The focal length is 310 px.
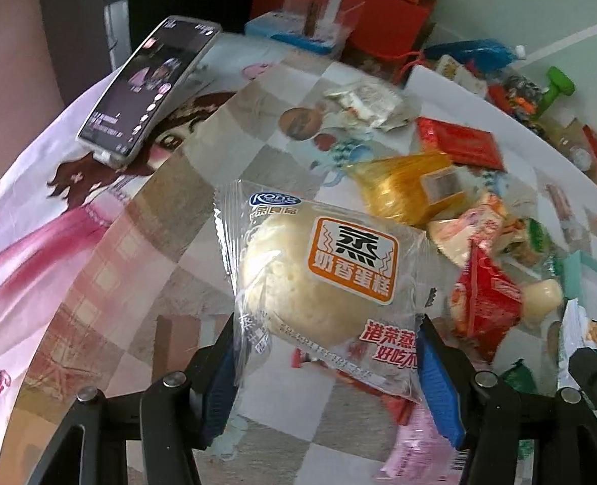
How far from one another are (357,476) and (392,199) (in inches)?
7.35

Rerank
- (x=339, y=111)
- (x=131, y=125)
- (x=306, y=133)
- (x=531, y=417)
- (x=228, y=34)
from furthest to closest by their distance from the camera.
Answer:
(x=228, y=34) → (x=339, y=111) → (x=306, y=133) → (x=131, y=125) → (x=531, y=417)

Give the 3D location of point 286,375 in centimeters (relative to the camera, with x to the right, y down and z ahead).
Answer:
(-0.8, 8.0, 17.5)

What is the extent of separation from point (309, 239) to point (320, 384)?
11.6cm

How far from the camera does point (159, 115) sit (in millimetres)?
234

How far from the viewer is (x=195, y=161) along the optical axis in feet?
0.707

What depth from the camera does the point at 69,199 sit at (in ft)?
0.667

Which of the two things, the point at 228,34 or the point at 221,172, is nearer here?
the point at 221,172

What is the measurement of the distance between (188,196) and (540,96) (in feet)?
2.188

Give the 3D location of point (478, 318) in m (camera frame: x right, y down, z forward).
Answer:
(0.106, 0.046, 0.158)

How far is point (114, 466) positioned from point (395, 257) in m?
0.107

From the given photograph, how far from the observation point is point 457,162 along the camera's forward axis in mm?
296

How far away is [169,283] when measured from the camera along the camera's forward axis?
18.4 centimetres

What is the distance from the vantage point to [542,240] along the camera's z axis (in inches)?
9.48

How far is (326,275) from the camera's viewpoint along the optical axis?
9.3 cm

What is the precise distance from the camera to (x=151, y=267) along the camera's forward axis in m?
0.180

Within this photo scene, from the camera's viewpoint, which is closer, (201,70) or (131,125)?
(131,125)

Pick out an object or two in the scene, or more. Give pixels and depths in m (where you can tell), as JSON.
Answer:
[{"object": "phone", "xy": [151, 89], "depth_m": 0.230}, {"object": "clear-wrapped steamed cake", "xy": [323, 281]}]
